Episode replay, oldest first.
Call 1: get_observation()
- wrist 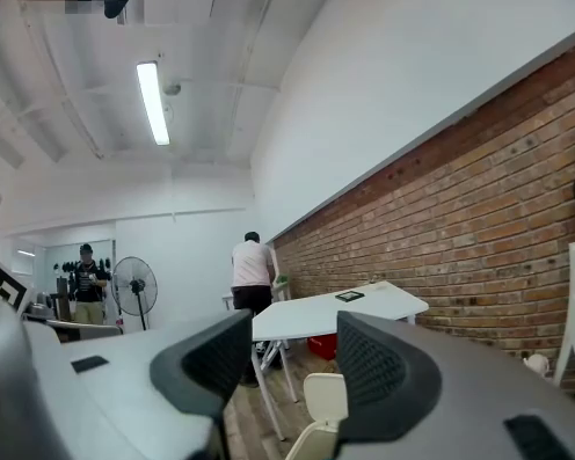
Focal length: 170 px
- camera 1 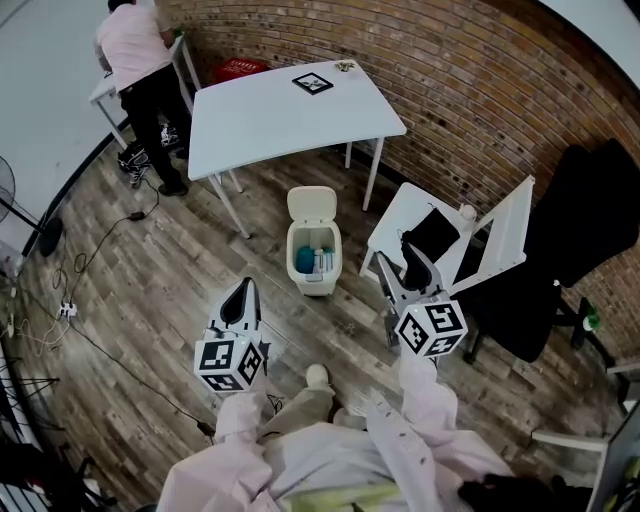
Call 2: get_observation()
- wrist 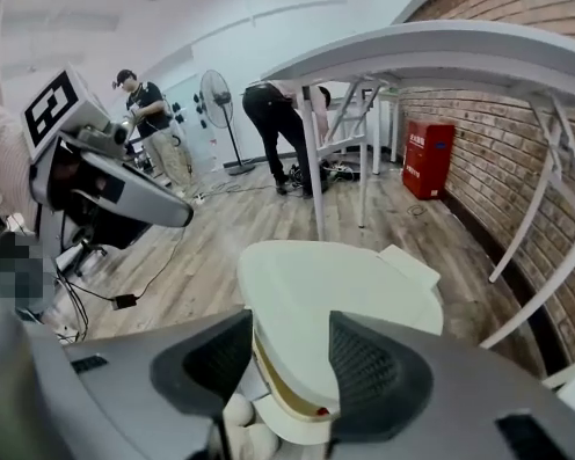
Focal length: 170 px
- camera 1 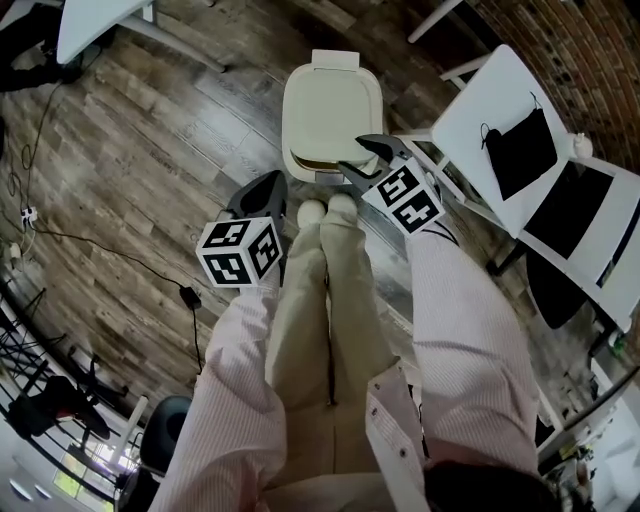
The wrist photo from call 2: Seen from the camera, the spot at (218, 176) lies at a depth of 2.49 m.
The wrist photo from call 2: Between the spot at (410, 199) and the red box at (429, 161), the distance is 0.30 m.
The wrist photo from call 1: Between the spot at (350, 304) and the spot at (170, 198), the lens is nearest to the spot at (350, 304).
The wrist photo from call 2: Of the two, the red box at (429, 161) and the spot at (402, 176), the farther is the spot at (402, 176).
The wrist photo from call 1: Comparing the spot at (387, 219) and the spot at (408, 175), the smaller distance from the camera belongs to the spot at (408, 175).
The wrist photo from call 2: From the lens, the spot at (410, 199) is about 1.08 m away.
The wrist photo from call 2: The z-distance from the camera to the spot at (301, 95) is 0.41 m.
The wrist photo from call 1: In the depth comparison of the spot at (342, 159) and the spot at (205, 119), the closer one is the spot at (342, 159).
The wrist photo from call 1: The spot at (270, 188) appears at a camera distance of 2.45 m.
